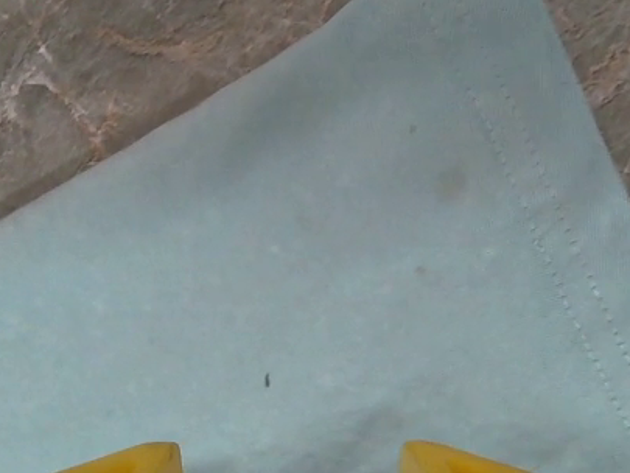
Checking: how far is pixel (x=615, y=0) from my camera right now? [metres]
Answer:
0.135 m.
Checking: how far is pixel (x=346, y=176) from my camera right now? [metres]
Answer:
0.147 m.
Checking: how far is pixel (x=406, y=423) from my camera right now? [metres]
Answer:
0.159 m.
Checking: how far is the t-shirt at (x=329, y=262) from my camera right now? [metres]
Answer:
0.151 m.
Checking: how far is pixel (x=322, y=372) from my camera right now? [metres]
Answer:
0.158 m.
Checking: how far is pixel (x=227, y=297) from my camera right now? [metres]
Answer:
0.155 m.
